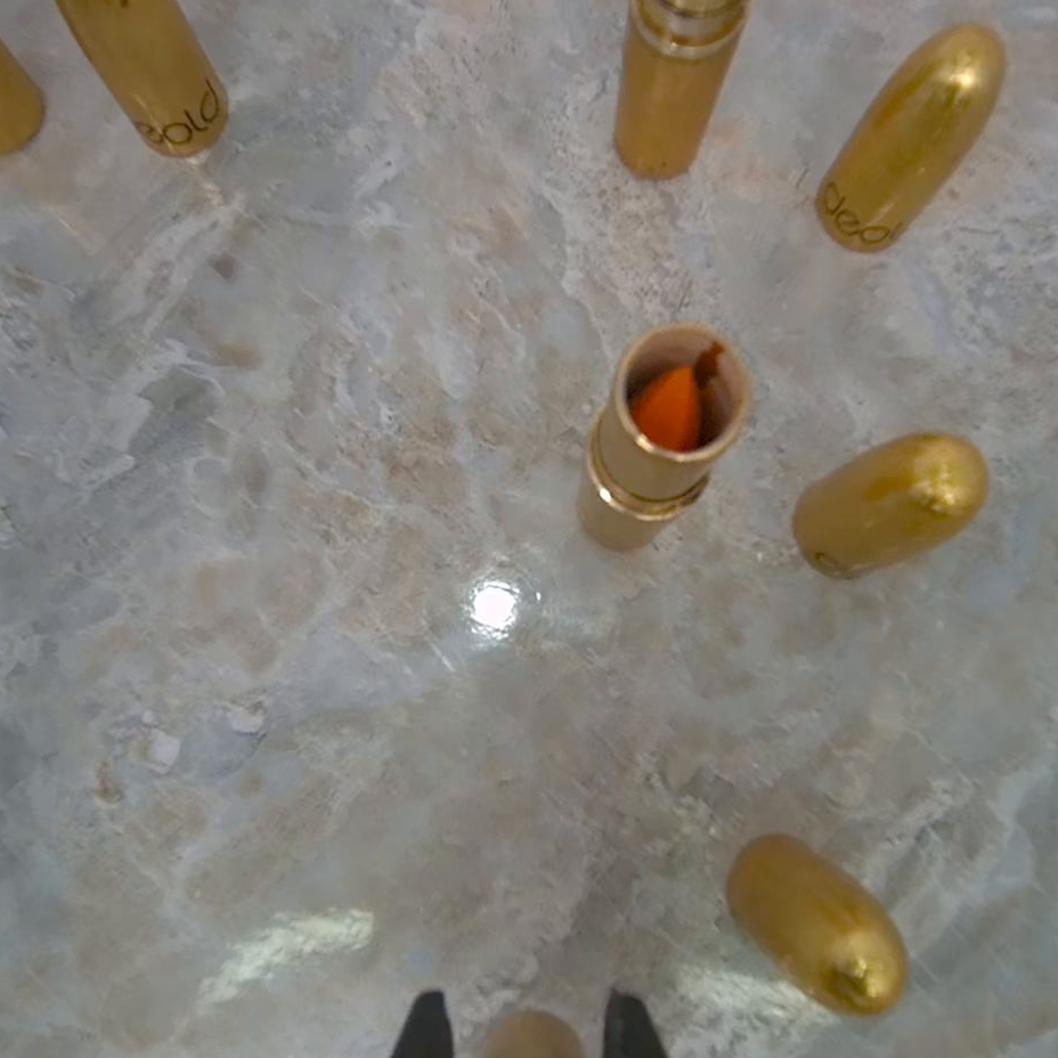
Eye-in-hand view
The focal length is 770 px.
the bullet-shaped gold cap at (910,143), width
~1.8 cm.

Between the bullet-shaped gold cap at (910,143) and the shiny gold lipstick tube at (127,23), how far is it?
~13.5 cm.

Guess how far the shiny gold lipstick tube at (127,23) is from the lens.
~13.0 cm.

